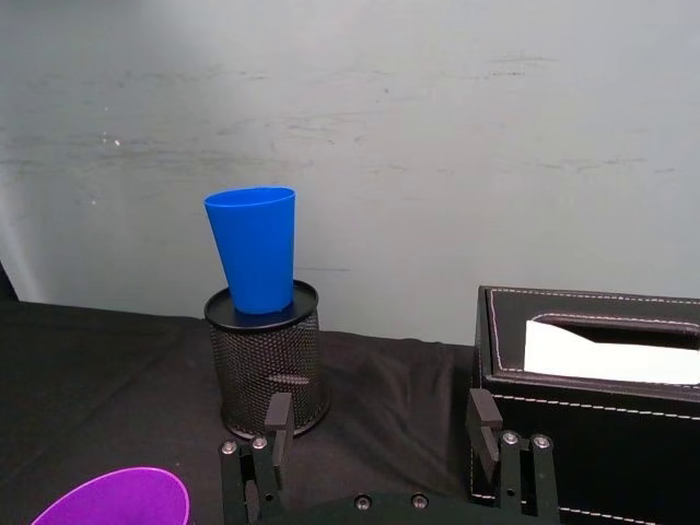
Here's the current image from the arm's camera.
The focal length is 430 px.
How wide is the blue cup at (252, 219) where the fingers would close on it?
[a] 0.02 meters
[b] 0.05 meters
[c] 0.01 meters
b

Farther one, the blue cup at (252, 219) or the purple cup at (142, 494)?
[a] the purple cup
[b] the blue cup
b

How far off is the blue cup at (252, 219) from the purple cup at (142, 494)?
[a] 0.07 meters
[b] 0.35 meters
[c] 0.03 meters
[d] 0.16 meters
d

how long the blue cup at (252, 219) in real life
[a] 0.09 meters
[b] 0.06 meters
a

